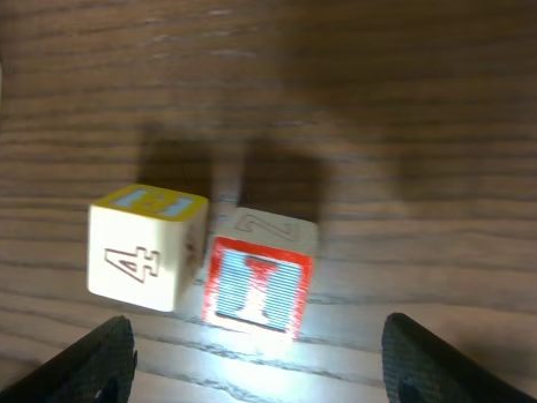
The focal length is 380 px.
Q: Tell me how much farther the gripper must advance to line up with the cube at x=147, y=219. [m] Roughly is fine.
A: 0.03
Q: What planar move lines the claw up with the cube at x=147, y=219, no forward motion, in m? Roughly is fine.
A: left 0.03 / up 0.02
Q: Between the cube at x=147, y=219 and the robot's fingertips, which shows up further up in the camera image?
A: the cube at x=147, y=219
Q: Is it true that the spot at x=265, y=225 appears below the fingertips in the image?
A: no
